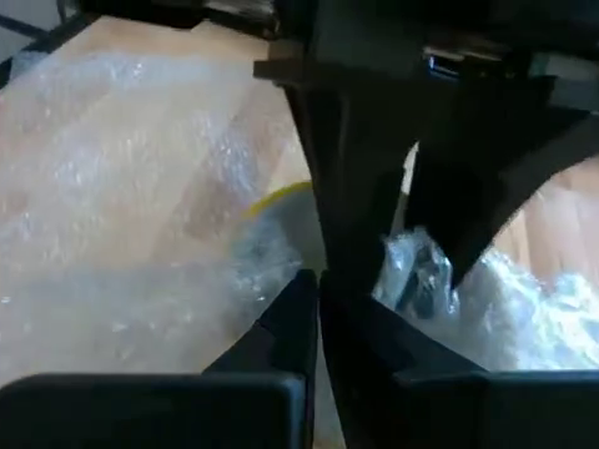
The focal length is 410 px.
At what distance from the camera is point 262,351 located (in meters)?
0.064

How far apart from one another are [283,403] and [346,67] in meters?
0.073

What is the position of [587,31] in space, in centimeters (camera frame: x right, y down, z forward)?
(5.8, -3.9, 8.2)

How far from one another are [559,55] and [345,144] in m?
0.049

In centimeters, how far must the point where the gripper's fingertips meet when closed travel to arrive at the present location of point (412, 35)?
6.5

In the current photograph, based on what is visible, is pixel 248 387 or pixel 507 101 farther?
pixel 507 101

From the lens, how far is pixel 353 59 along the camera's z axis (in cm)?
8.6

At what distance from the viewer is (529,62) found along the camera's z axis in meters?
0.089

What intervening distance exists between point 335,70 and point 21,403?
79 mm

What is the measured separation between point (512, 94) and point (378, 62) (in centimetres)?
3.4

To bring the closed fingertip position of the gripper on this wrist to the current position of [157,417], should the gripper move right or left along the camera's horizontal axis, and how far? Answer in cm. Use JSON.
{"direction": "left", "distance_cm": 2.1}

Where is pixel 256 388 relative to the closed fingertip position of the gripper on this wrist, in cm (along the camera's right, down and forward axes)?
(-1.2, -0.5, -7.4)

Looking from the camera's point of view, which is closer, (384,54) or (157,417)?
(157,417)

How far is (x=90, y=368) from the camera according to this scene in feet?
0.530

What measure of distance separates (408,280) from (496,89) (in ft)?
0.182

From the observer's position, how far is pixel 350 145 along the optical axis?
0.325 ft

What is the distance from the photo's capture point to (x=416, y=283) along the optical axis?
119 mm

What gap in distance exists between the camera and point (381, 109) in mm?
93

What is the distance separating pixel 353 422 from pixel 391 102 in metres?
0.067

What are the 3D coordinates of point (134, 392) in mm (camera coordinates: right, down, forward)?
(-14, 15, 35)

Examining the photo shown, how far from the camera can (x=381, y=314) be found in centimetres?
7.9

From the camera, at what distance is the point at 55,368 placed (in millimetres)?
159

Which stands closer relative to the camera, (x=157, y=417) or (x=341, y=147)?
(x=157, y=417)

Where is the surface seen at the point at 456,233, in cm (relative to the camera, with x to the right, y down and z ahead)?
(4.5, 0.3, 11.9)
